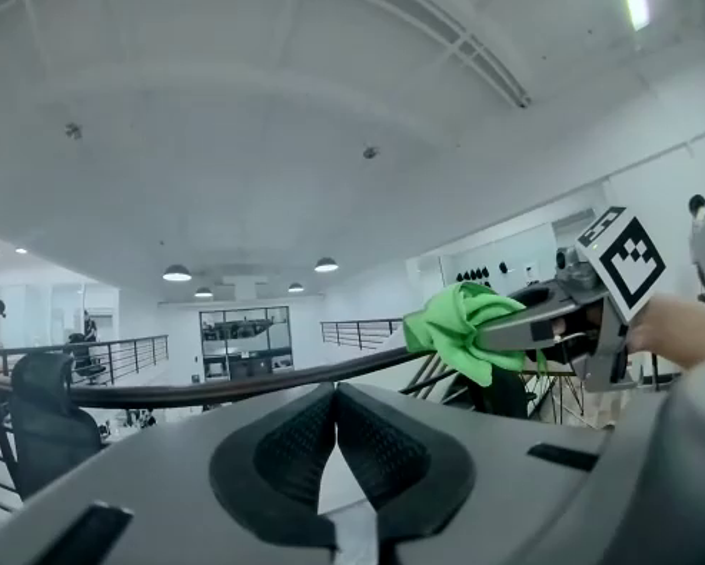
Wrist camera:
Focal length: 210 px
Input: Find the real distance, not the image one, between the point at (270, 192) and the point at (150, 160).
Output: 182 centimeters
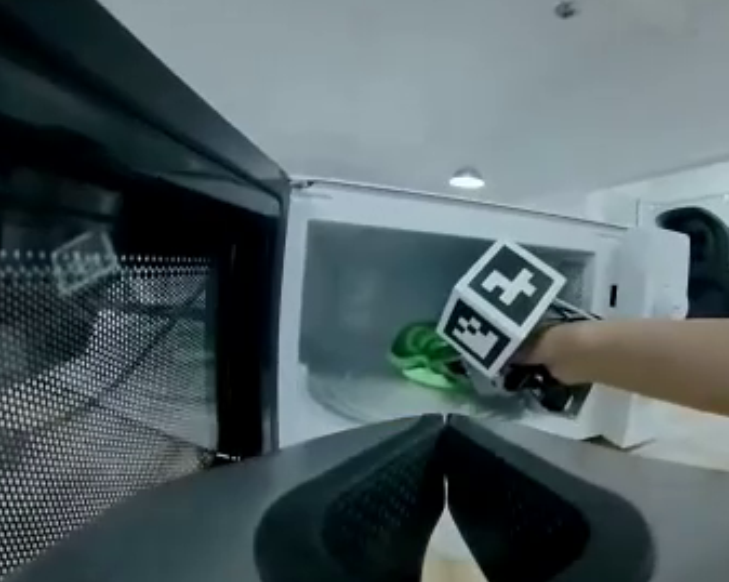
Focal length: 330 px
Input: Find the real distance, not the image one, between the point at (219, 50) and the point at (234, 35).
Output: 29 centimeters
